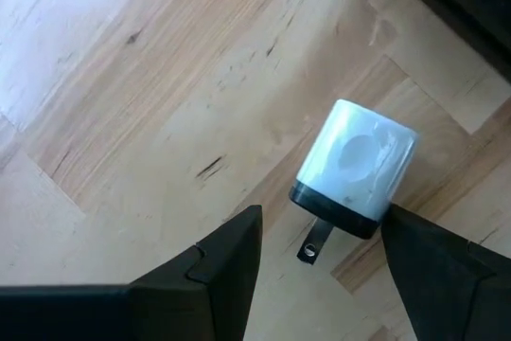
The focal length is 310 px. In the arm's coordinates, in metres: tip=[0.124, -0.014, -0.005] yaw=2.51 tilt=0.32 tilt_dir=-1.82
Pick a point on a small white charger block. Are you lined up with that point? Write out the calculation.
Small white charger block: pixel (355, 164)
Going straight down, the gripper lands at: (328, 220)
Offset right in the picture ≈ 0.008 m
Offset up in the picture ≈ 0.022 m
Picture right, in the arm's axes = (cos(yaw), sin(yaw)) = (cos(2.51), sin(2.51)) = (-0.807, 0.590)
Picture up, in the arm's axes = (-sin(yaw), cos(yaw)) = (-0.590, -0.807)
Move = offset right × picture right + offset up × picture up = 0.008 × (-0.807, 0.590) + 0.022 × (-0.590, -0.807) = (-0.019, -0.013) m
New position = tip + move = (0.124, -0.014) + (-0.019, -0.013) = (0.105, -0.027) m
Length of the move = √((-0.019)² + (-0.013)²) = 0.023 m
Lined up (within 0.02 m)? 0.023 ≥ 0.02, so no
